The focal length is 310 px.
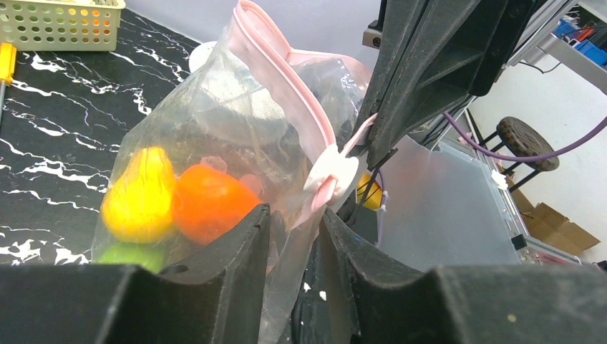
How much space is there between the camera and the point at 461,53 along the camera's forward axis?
0.487 feet

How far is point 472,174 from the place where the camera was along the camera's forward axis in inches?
32.47

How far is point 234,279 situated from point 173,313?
0.026 metres

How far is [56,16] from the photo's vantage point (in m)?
0.431

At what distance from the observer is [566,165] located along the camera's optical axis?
2244 millimetres

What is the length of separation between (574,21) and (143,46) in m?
2.282

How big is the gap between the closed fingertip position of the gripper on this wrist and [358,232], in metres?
0.386

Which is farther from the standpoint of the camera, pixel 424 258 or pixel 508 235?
pixel 508 235

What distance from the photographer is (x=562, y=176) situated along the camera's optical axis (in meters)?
2.240

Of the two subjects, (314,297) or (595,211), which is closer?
(314,297)

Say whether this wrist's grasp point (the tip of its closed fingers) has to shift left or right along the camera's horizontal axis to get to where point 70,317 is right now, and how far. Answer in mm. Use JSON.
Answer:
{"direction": "left", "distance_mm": 20}

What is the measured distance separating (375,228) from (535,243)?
463mm

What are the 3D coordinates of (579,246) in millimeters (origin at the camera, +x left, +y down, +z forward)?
(-1795, 458, 1947)

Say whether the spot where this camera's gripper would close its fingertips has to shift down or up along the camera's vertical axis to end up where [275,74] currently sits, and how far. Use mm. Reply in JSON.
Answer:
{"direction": "up", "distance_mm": 58}

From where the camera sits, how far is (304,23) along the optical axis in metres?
0.663

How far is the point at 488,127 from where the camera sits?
285.1 centimetres

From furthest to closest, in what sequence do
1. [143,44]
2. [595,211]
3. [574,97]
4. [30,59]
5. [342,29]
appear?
[574,97] → [595,211] → [342,29] → [143,44] → [30,59]

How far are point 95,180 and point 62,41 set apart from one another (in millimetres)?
248

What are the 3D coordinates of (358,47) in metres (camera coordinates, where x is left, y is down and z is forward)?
(-0.136, -0.287, 0.696)

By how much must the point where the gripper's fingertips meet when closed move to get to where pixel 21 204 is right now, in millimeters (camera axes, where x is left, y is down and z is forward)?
(292, 14, 177)

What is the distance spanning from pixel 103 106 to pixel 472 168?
869mm

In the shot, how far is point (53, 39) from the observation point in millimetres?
451

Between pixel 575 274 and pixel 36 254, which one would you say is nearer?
pixel 575 274

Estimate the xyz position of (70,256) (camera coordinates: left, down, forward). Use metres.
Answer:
(0.236, 0.084, 0.317)

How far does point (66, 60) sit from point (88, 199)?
0.835 ft

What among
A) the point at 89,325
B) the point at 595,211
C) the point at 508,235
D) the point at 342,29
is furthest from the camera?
the point at 595,211

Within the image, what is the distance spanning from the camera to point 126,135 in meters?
0.428
